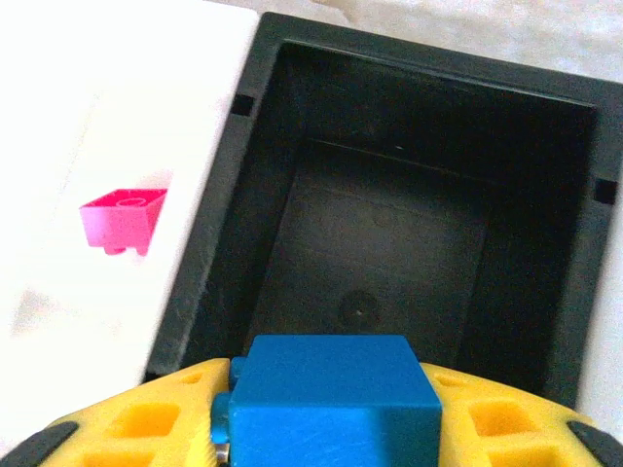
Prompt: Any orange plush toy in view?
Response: No

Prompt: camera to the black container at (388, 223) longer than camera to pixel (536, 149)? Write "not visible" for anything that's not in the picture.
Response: Yes

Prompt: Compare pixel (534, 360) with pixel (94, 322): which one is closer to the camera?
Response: Pixel (534, 360)

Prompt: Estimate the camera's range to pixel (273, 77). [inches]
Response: Around 5 inches

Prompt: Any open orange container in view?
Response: No

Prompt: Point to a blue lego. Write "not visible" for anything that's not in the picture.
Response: (331, 400)

